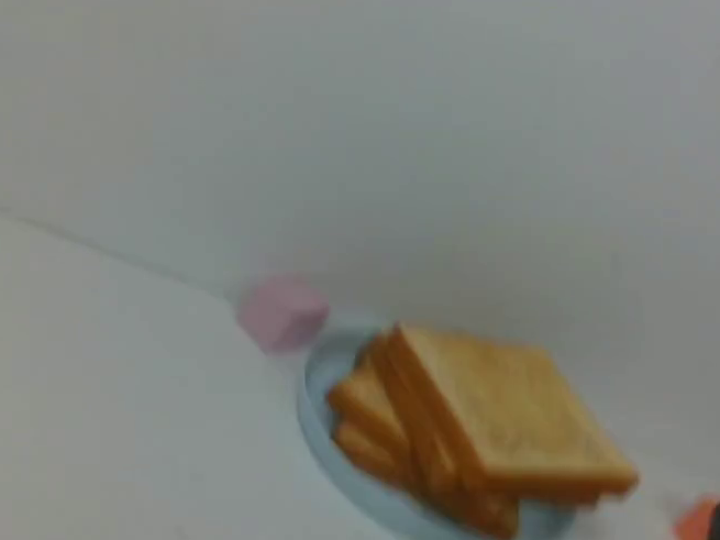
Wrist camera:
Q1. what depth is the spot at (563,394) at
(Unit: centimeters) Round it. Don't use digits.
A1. Sixty centimetres

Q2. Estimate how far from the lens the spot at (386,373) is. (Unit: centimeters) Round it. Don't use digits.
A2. Fifty-six centimetres

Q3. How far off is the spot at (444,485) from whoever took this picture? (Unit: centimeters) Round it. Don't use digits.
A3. Fifty centimetres

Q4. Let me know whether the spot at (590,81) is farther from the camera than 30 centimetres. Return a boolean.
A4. True

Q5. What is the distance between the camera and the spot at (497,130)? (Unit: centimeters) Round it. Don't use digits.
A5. Fifty-seven centimetres

